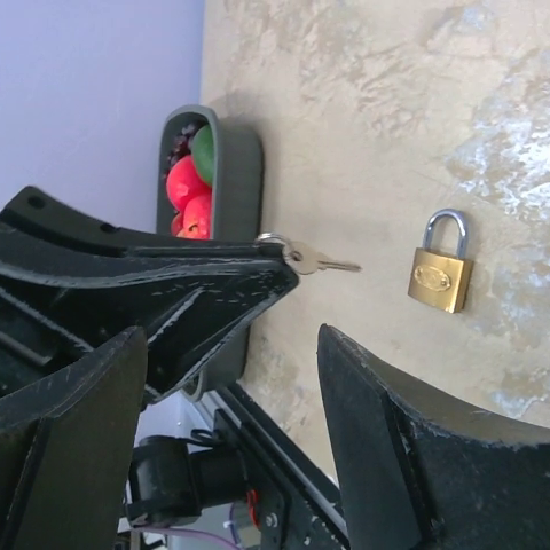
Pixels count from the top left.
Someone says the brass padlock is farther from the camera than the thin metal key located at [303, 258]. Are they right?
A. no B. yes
B

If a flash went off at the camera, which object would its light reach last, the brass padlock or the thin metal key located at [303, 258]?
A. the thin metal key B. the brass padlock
B

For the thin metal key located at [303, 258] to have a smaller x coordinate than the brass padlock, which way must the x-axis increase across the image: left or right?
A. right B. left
A

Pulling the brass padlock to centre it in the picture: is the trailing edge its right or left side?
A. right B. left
A

